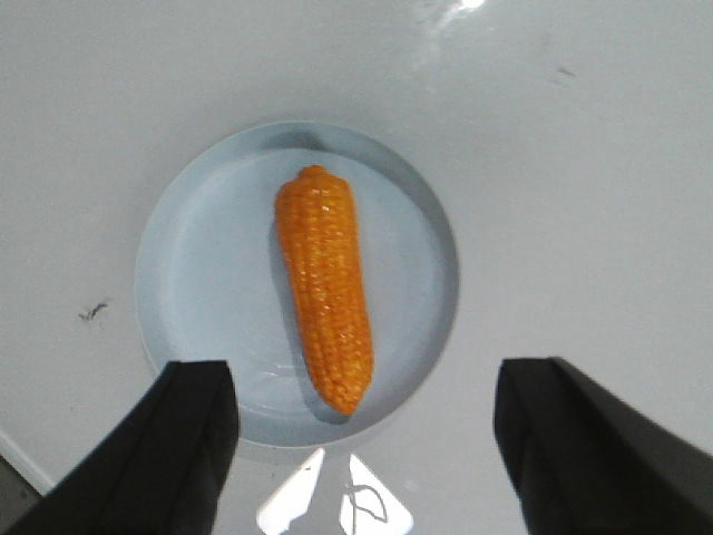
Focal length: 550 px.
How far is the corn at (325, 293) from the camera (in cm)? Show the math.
Real span ≈ 13.2 cm
Opposite edges: (309, 167), (340, 411)
Apparent span = √((340 - 309)² + (411 - 167)²) = 246 px
Distance from the camera = focal length · real span / apparent span = 550 · 13.2 / 246 = 29.5 cm
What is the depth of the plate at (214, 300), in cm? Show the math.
Real span ≈ 18.4 cm
Opposite edges: (175, 178), (423, 380)
Apparent span = √((423 - 175)² + (380 - 178)²) = 320 px
Distance from the camera = focal length · real span / apparent span = 550 · 18.4 / 320 = 31.6 cm
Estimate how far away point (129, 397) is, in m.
0.325
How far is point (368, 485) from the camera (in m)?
0.323
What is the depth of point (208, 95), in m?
0.326
